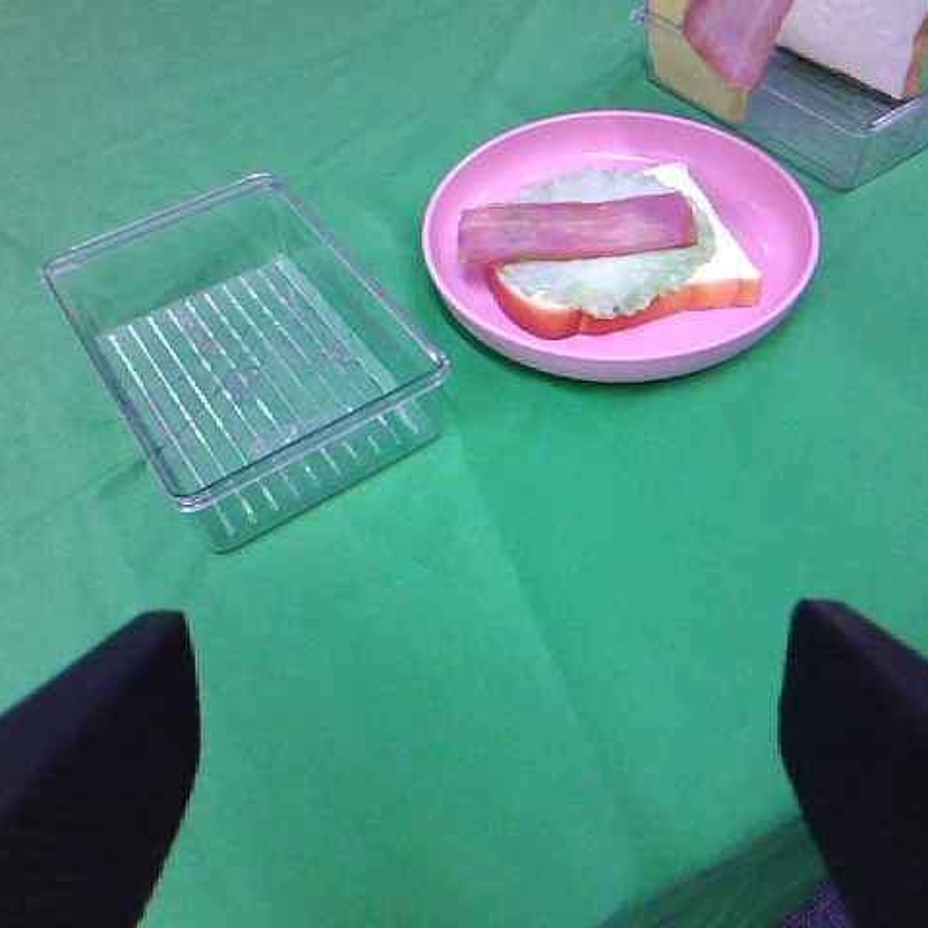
Using the camera axes x forward, y left, z up, what are the x, y, z coordinates of the white bread slice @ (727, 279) in centimetres? (49.6, -12.6, 7.4)
Give me the signed offset of the bacon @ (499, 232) from the camera along each of the axes x forward, y left, z up, in centimetres. (50.6, -0.8, 10.0)
